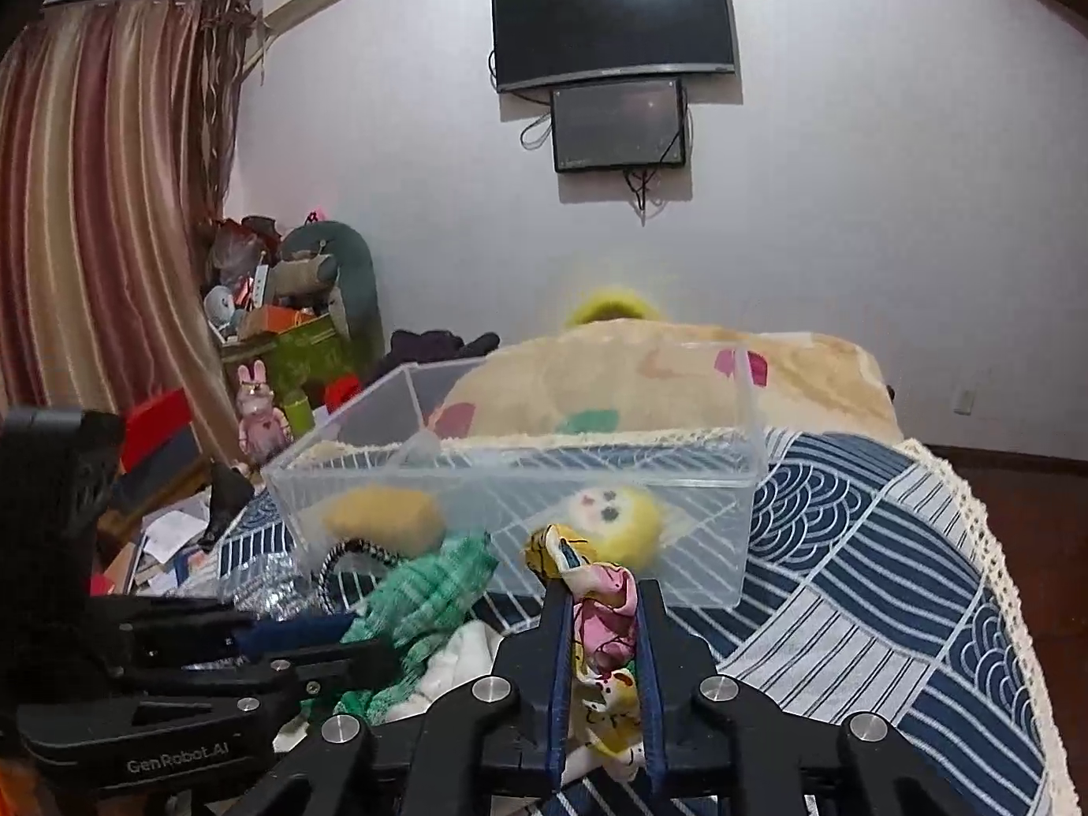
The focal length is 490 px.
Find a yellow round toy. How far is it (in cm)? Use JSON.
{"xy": [620, 519], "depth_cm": 19.0}
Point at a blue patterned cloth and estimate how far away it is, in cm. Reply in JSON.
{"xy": [866, 605], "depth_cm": 18.5}
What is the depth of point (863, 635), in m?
0.175
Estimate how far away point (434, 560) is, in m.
0.179
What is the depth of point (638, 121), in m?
1.130
